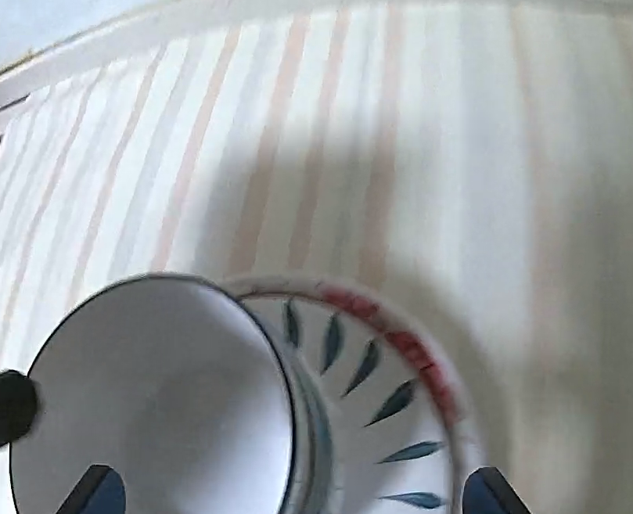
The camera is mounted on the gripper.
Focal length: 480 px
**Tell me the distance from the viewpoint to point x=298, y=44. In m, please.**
around 0.374 m

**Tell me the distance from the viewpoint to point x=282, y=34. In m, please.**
around 0.386 m

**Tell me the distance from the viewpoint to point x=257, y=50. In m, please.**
around 0.387 m

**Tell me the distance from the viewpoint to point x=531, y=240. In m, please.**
around 0.251 m

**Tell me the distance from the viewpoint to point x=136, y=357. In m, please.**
around 0.166 m

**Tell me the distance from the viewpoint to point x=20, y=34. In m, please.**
around 0.448 m

